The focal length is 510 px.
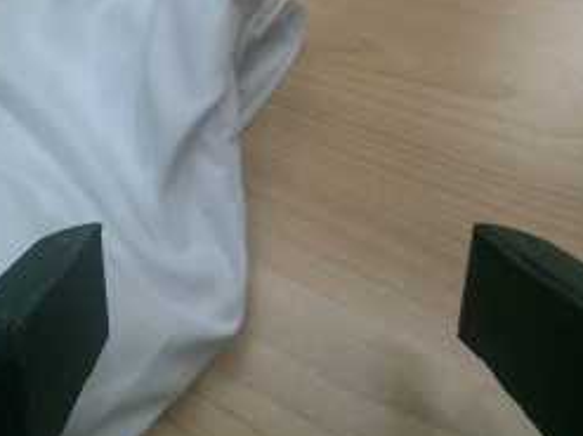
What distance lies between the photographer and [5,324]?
5.9 cm

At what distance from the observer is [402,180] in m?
0.159

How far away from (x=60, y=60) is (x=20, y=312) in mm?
125

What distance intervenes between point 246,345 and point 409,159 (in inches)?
3.01

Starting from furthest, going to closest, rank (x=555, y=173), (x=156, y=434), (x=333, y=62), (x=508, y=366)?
(x=333, y=62) → (x=555, y=173) → (x=156, y=434) → (x=508, y=366)

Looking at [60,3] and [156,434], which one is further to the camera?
[60,3]

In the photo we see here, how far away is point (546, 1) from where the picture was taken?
7.84 inches

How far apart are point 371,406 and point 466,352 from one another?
28 millimetres

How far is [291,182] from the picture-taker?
158mm

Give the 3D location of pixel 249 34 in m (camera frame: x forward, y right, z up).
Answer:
(0.151, -0.013, 0.054)

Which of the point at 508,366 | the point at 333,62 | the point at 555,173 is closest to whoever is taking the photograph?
the point at 508,366

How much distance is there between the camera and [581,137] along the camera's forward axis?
16.7cm

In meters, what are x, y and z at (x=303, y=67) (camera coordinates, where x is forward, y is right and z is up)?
(0.183, 0.004, 0.053)

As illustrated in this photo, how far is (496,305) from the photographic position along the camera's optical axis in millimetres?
88

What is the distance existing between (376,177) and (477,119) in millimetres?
41

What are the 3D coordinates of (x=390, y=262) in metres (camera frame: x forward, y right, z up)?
(0.145, 0.027, -0.012)

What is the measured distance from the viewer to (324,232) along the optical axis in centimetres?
15.0

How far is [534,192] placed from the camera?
0.515 ft

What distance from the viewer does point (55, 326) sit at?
69 millimetres

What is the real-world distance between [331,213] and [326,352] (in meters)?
0.041

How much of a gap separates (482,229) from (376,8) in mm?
135

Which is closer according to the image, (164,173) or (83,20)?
(164,173)
